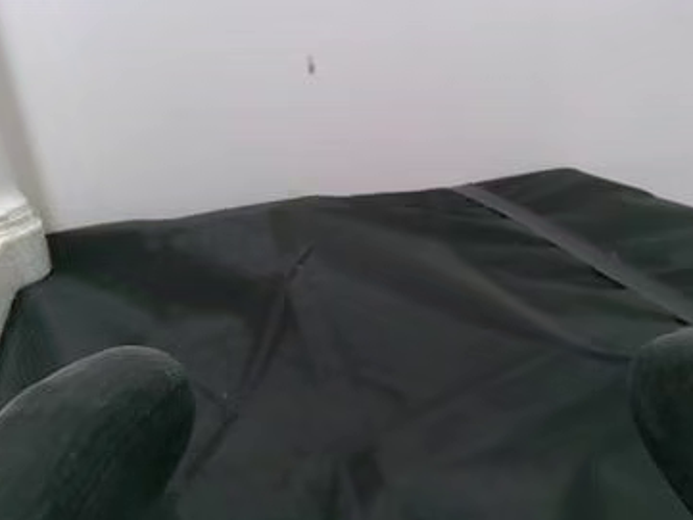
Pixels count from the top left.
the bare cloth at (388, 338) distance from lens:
36 centimeters.
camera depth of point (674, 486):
9 centimeters.
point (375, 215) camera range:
55 centimeters.
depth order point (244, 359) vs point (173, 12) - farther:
Point (173, 12).
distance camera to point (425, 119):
59 centimeters.
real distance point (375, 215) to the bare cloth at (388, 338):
20 centimeters.
